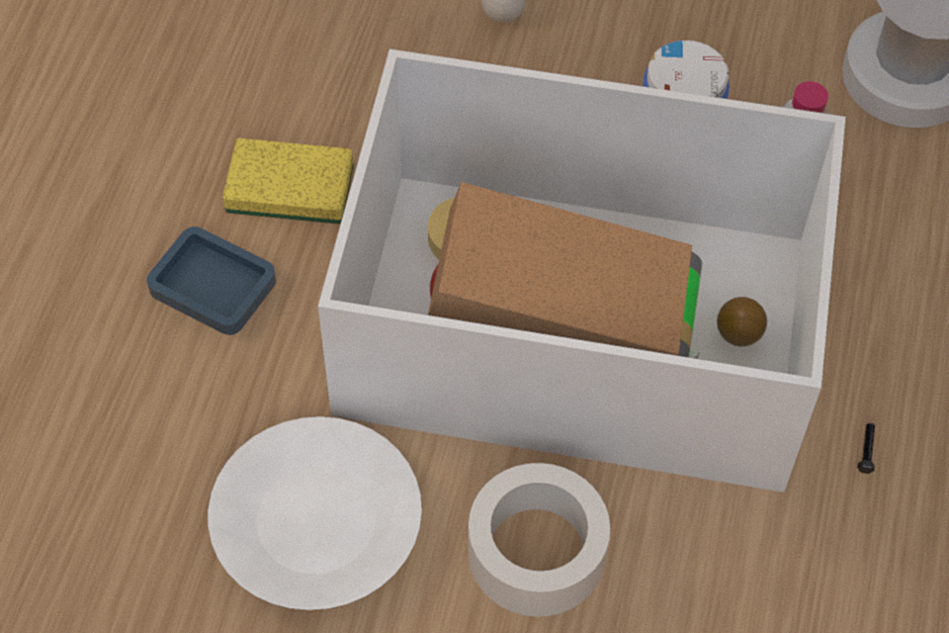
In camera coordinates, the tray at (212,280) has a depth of 1.53m.
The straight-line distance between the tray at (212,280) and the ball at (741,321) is 0.46m.
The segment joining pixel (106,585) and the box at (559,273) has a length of 0.43m.
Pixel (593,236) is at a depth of 1.38m.
